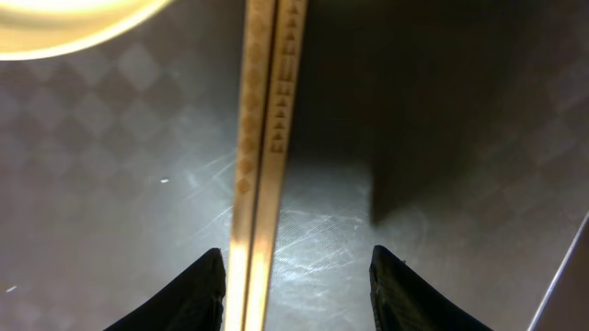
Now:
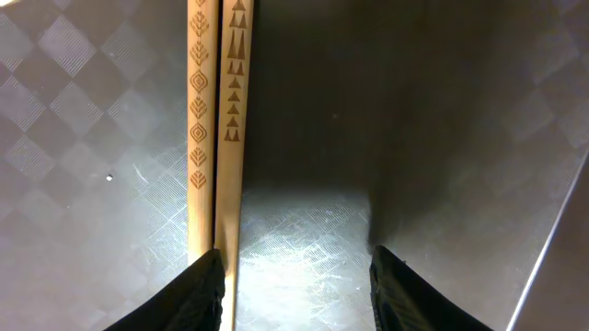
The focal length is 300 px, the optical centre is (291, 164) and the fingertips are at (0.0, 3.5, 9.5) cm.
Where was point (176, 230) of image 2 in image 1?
[219, 228]
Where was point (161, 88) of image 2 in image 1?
[216, 104]
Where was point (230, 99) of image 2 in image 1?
[277, 116]
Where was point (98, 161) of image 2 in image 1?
[156, 165]
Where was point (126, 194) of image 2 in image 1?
[179, 195]
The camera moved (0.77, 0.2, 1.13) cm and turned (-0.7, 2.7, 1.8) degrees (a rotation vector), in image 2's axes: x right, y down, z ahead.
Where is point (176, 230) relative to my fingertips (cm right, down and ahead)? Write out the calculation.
Same point in image 1: (219, 228)
Lens distortion: small
Corrected for the turn = (219, 228) rotated by (0.7, -2.7, -1.8) degrees = (206, 227)
Parallax in x = 206 - 176 = 30 px
Pixels from centre = 206 - 291 = -85 px
Depth = (focal length * move right - pixels from centre * move ahead) / parallax = (300 * 0.77 - (-85) * 1.13) / 30 = (231 - (-96.05)) / 30 = 327.05 / 30 = 10.9 cm
Right of the camera = (x - centre x) * depth / focal length = (176 - 291) * 10.9 / 300 = -4.2 cm
Down from the camera = (y - centre y) * depth / focal length = (230 - 164) * 10.9 / 300 = 2.4 cm
From the fingertips = (right, down, depth) - fingertips = (-4.2, 2.4, 10.9) - (0.0, 3.5, 9.5) = (-4.2, -1.1, 1.4) cm
Is that point where the fingertips would close? no
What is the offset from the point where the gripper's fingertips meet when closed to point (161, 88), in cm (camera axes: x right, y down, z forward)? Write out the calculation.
Same point in image 1: (216, 104)
Lens distortion: small
Corrected for the turn = (216, 104) rotated by (0.7, -2.7, -1.8) degrees = (199, 102)
Parallax in x = 199 - 161 = 38 px
Pixels from centre = 199 - 291 = -92 px
Depth = (focal length * move right - pixels from centre * move ahead) / parallax = (300 * 0.77 - (-92) * 1.13) / 38 = (231 - (-103.96)) / 38 = 334.96 / 38 = 8.8 cm
Right of the camera = (x - centre x) * depth / focal length = (161 - 291) * 8.8 / 300 = -3.8 cm
Down from the camera = (y - centre y) * depth / focal length = (88 - 164) * 8.8 / 300 = -2.2 cm
From the fingertips = (right, down, depth) - fingertips = (-3.8, -2.2, 8.8) - (0.0, 3.5, 9.5) = (-3.8, -5.7, -0.7) cm
Is that point where the fingertips would close? no
